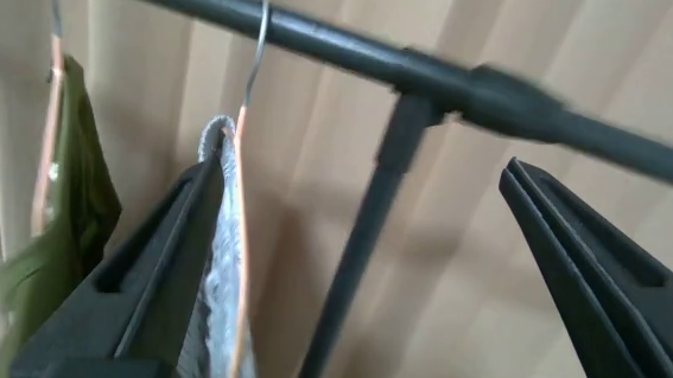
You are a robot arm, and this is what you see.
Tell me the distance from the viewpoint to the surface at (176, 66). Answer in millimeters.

around 421 mm

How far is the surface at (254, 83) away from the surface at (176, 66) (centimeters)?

around 8.9 cm

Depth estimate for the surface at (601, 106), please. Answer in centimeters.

around 37.2 cm

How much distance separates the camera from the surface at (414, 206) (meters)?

around 0.455 m

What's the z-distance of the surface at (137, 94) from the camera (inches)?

around 17.4 in

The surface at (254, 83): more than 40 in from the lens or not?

no

